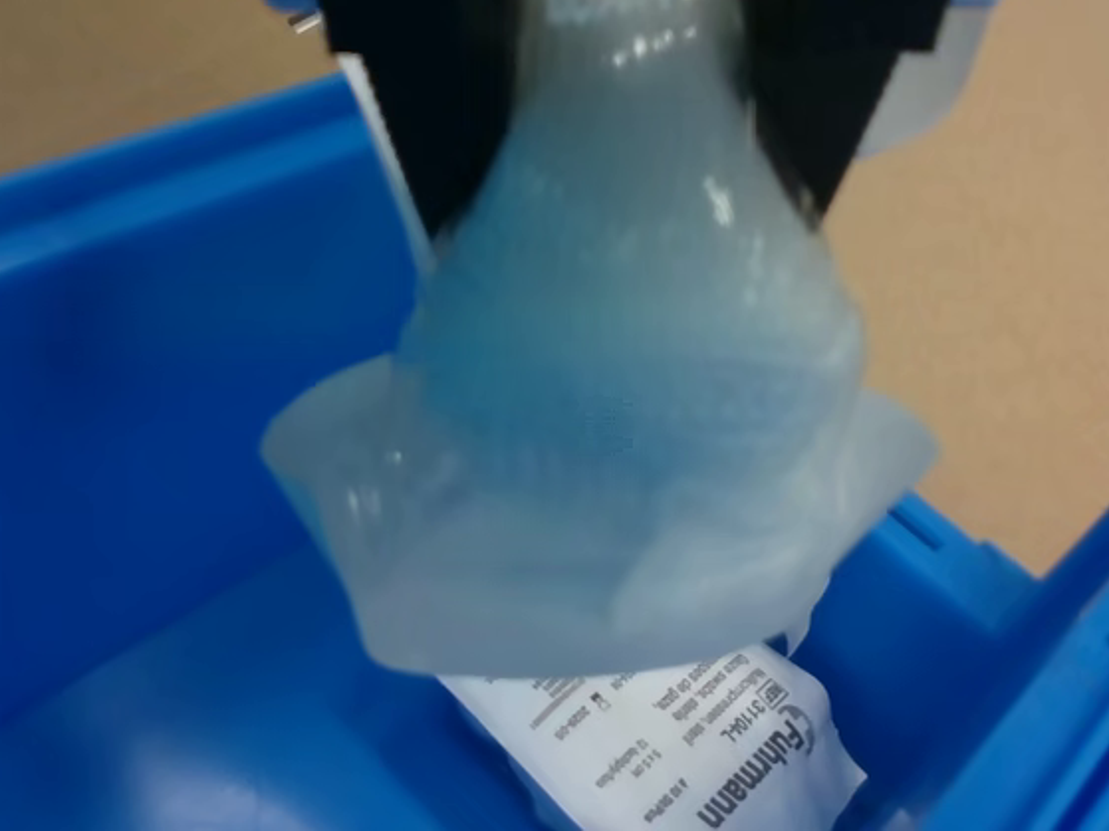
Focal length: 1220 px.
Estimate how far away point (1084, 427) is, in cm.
33.8
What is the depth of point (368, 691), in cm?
27.6
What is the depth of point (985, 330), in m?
0.355
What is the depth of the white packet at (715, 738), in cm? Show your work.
Actual span: about 7.3 cm
Endpoints: (494, 738), (838, 738)
Span in the image = 838 - 494 = 344 px
Distance = focal length * actual span / span in the image = 1220 * 7.3 / 344 = 25.9 cm
